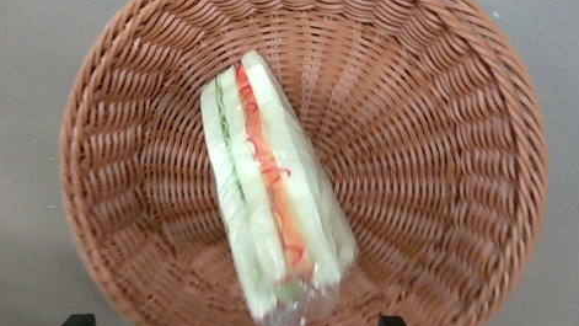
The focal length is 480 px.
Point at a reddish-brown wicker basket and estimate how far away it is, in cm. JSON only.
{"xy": [408, 89], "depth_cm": 30.6}
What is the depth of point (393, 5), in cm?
26.7
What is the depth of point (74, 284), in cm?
38.4
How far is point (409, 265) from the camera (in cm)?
33.4
